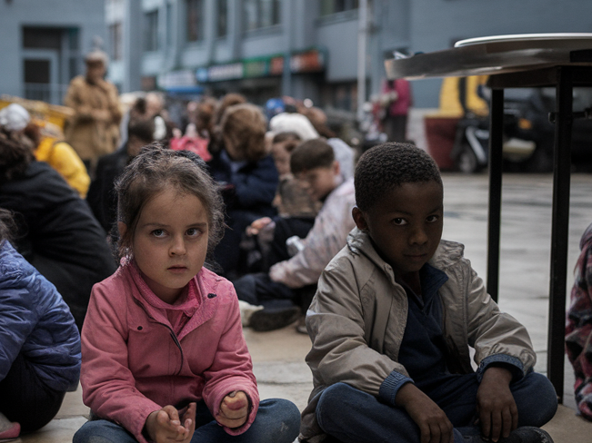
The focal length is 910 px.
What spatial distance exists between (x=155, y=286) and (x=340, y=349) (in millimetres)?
560

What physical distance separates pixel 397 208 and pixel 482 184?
14.2 meters

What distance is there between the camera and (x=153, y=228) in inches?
93.5

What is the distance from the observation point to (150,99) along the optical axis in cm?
906

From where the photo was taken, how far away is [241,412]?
2319 millimetres

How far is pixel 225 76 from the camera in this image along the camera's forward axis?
35190 millimetres

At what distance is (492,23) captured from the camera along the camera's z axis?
69.7ft

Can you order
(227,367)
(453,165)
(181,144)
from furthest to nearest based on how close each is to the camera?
1. (453,165)
2. (181,144)
3. (227,367)

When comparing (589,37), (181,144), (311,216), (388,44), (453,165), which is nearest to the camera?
(589,37)

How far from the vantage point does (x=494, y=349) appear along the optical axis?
2.71 meters

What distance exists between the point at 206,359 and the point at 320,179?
249cm

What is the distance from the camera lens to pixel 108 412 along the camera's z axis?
2.31 metres

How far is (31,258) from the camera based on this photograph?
161 inches

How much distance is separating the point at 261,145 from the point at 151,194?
3.69 m

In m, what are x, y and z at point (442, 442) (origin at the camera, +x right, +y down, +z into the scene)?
(0.39, 0.60, 2.48)

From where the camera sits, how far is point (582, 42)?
10.3 ft

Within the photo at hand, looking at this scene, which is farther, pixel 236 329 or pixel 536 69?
pixel 536 69

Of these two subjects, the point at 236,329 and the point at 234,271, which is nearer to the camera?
the point at 236,329

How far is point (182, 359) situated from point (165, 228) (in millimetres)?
372

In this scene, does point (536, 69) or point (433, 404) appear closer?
point (433, 404)

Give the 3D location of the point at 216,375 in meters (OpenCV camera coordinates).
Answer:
(-0.22, 0.42, 2.47)

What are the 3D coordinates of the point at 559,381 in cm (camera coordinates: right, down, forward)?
(95, 58, 337)

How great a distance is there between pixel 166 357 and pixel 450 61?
159 centimetres
